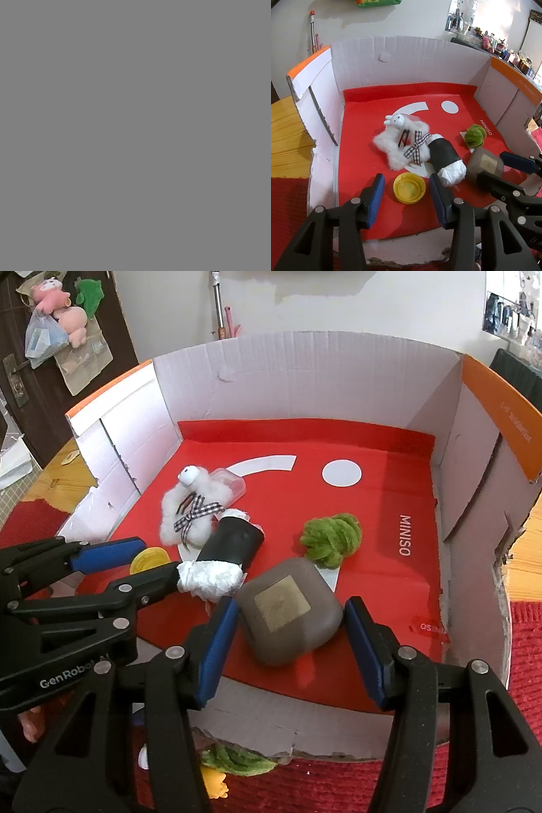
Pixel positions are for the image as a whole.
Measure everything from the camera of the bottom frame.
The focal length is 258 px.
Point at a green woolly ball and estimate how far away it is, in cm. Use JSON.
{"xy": [331, 536], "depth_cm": 14.1}
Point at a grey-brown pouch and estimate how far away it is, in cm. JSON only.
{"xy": [289, 618], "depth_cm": 11.5}
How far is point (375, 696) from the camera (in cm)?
6.5
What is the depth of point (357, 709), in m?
0.099
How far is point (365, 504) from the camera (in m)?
0.181
